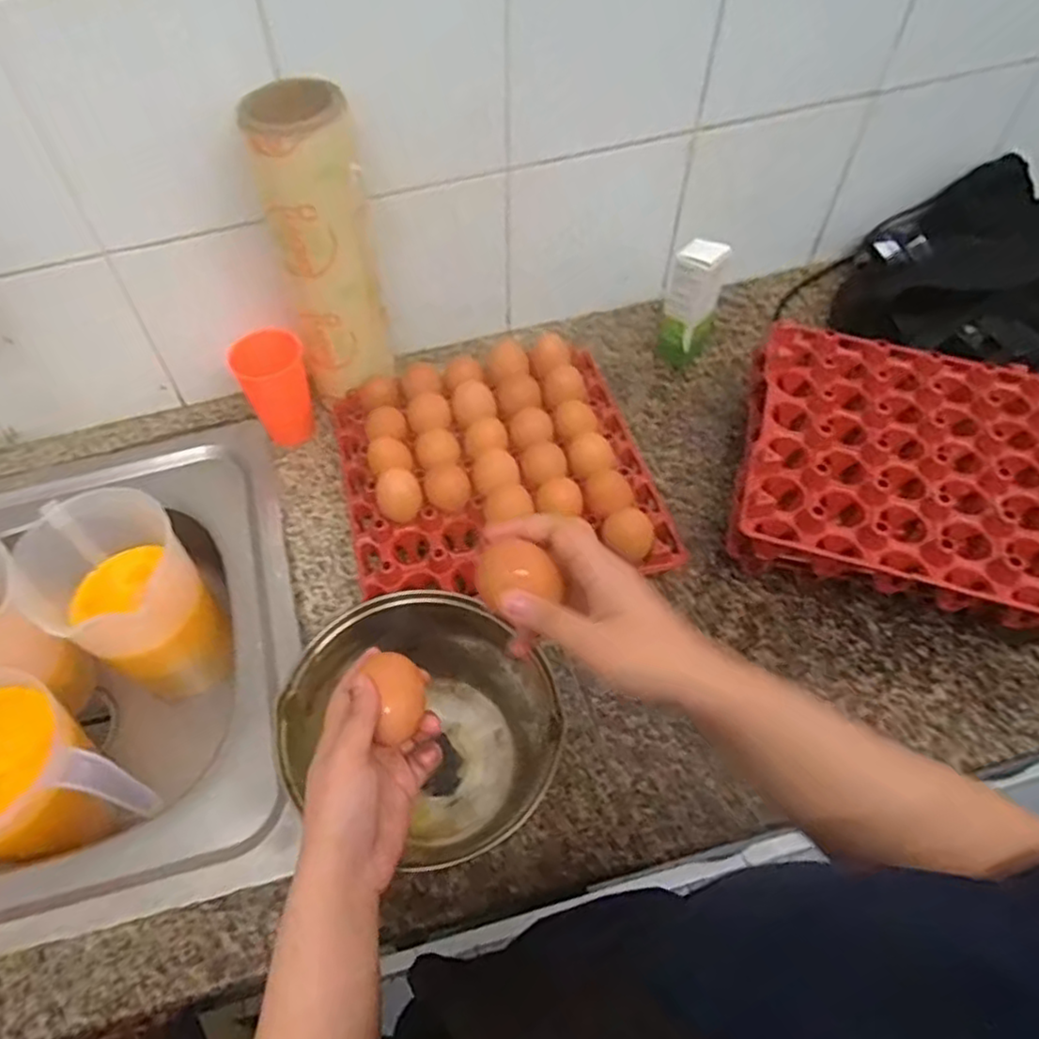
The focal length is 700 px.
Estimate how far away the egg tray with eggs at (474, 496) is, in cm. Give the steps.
Edges: (345, 498), (640, 450)
Real size: about 29.5 cm
Apparent size = sqrt((640 - 345)^2 + (498 - 450)^2) = 299 px
Distance from the camera = focal length * real size / apparent size = 700 * 29.5 / 299 = 69.1 cm
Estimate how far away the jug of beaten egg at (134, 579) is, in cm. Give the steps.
Edges: (17, 602), (221, 602)
Real size: about 21.4 cm
Apparent size = 221 - 17 = 204 px
Distance from the camera = focal length * real size / apparent size = 700 * 21.4 / 204 = 73.4 cm
